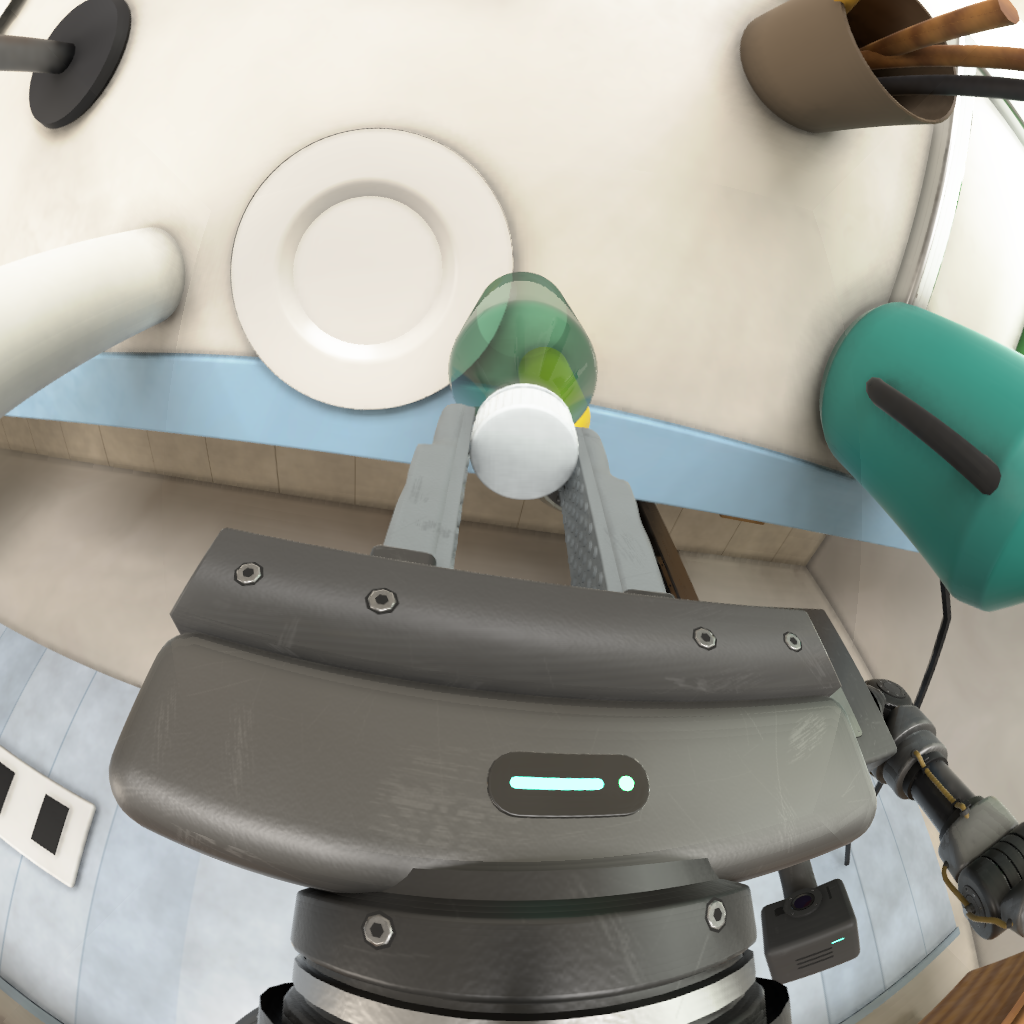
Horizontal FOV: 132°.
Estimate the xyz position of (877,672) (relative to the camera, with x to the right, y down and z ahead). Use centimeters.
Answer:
(146.8, 64.4, 128.3)

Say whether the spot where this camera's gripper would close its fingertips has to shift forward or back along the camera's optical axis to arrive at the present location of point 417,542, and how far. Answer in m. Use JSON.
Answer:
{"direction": "back", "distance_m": 0.063}

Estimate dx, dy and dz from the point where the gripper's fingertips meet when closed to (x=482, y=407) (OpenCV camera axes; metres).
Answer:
(-0.011, -0.007, -0.018)

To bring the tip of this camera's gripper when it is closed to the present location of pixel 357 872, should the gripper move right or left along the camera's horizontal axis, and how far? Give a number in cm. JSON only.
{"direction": "left", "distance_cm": 1.7}

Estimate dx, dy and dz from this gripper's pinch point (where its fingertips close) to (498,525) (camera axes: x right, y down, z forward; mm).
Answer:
(-51, 73, 1470)

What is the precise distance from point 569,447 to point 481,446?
0.99 inches

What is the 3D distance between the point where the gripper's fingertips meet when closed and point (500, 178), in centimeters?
26.4

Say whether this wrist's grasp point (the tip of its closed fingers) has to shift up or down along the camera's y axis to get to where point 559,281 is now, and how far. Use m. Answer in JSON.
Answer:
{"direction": "up", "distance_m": 0.164}

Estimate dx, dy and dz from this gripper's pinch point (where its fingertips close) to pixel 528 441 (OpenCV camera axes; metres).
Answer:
(0.003, 0.004, -0.026)

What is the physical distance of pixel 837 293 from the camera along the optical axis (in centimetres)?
32.0

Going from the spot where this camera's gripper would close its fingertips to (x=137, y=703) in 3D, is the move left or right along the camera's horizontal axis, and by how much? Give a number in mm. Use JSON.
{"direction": "left", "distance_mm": 47}

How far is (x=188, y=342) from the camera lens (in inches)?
13.03

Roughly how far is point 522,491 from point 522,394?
29 millimetres

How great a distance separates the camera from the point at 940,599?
1.06m

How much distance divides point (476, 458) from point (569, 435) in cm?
2.8

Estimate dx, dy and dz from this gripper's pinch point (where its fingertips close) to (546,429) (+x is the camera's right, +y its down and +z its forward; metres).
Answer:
(0.008, 0.001, -0.028)

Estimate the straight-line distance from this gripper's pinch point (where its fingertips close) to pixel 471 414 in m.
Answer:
0.02

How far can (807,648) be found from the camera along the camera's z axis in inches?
2.66

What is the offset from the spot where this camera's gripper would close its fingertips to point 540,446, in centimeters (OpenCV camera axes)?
(0.6, 0.6, -2.5)

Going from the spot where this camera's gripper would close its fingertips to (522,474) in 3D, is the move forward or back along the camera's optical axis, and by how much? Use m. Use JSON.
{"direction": "back", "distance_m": 0.020}
